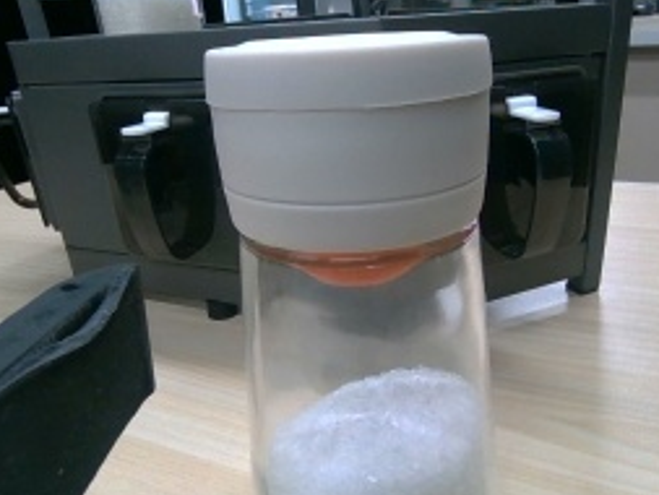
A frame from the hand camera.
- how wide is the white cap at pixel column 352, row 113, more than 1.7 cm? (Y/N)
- Y.
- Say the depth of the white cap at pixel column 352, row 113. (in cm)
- 9.8 cm.
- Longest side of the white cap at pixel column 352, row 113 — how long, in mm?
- 53 mm.
